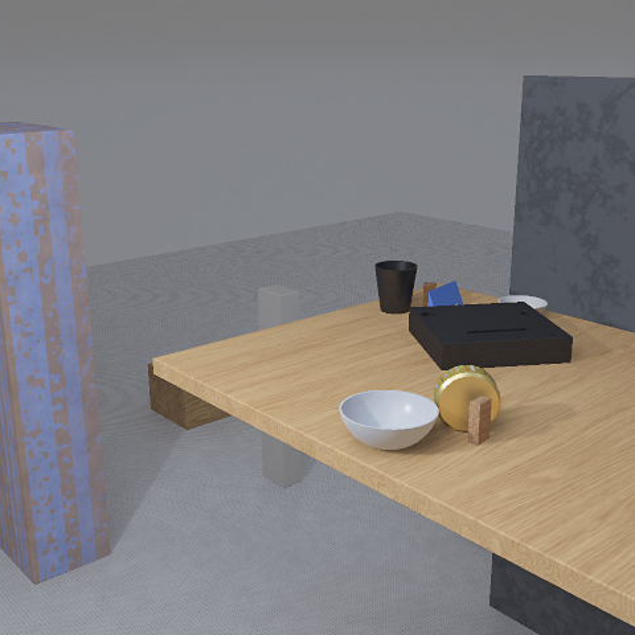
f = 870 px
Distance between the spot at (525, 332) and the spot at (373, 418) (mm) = 375
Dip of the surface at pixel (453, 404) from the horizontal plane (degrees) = 90
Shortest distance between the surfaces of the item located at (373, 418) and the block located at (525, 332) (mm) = 209
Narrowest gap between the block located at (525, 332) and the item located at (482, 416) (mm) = 239
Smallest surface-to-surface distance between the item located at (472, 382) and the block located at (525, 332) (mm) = 198
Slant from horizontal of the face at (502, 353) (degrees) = 90
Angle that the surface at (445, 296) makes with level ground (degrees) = 66
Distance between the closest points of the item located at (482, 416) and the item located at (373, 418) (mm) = 38
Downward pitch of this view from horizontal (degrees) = 17
